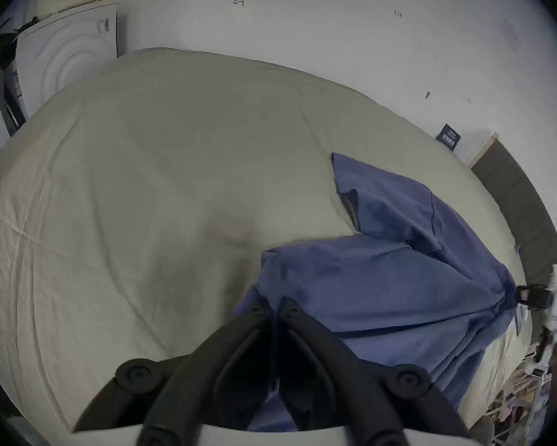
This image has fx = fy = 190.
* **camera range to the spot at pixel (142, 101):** 10 inches
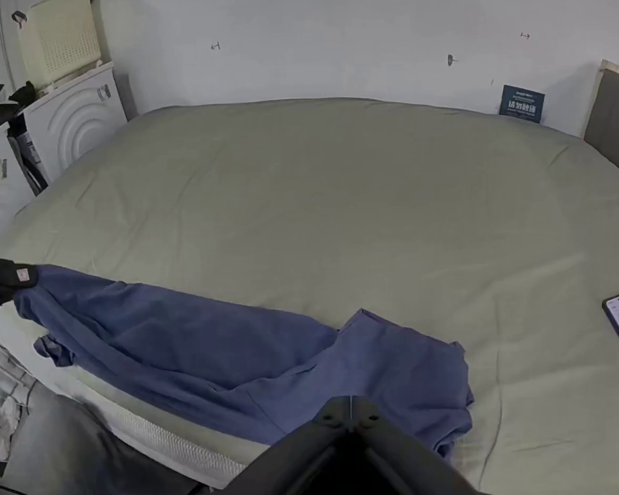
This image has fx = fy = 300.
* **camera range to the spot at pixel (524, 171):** 23 inches
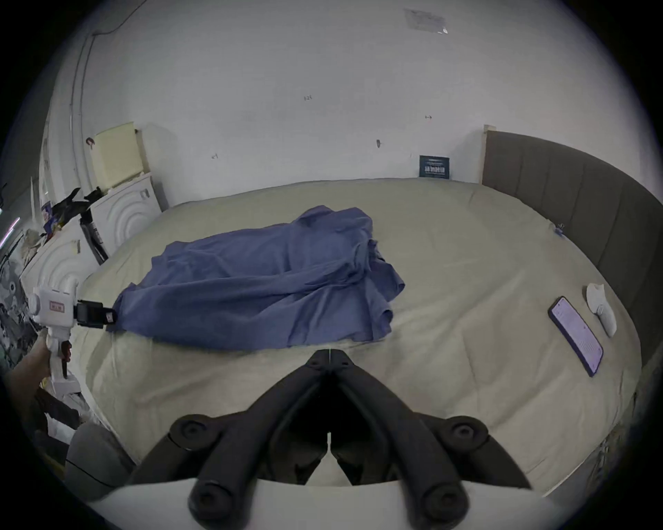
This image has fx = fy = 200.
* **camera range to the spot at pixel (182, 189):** 44 inches
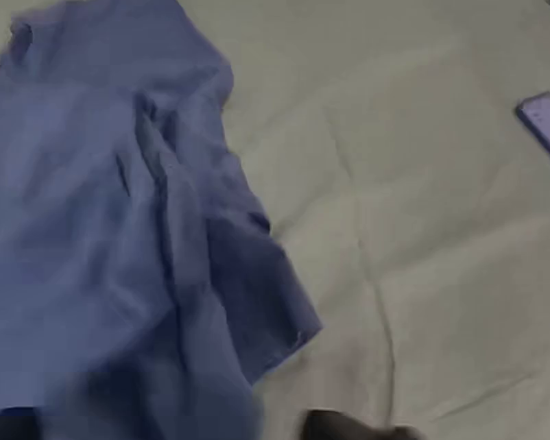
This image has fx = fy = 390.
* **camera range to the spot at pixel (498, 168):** 11 inches
